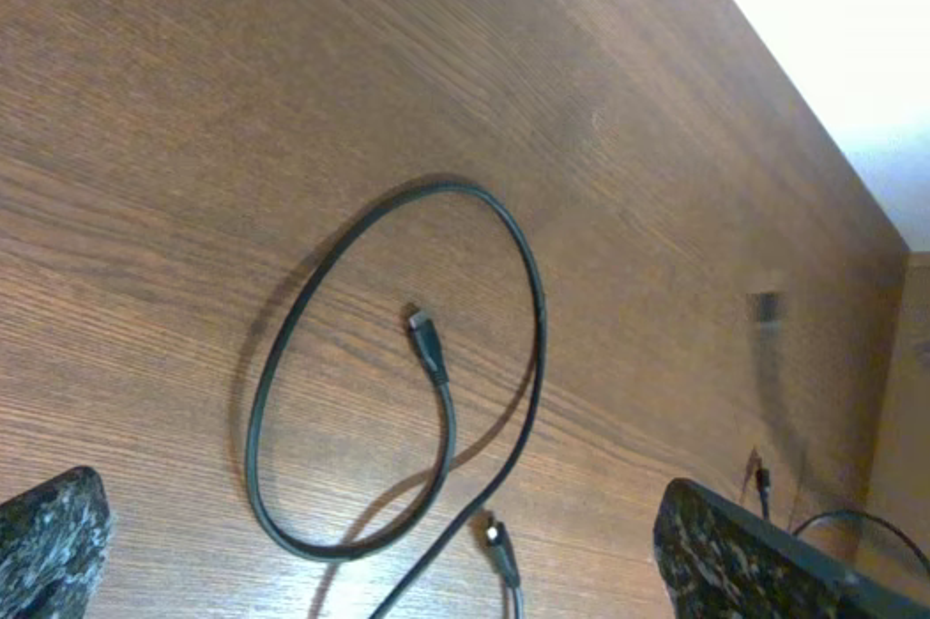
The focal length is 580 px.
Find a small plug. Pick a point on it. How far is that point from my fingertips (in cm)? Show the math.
Where the fingertips would meet: at (388, 505), depth ≈ 9.5 cm
Small plug: at (421, 328), depth ≈ 32.2 cm
Ahead = object depth − fingertip depth = 32.2 − 9.5 = 22.7 cm
Right of the fingertips ≈ 1.6 cm
Down from the fingertips ≈ -1.9 cm
Straight-line distance = √(ahead² + right² + down²) = √(22.7² + 1.6² + (-1.9)²) = 22.8 cm
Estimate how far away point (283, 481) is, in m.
0.29
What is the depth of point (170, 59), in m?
0.25
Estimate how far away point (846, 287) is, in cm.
69.1
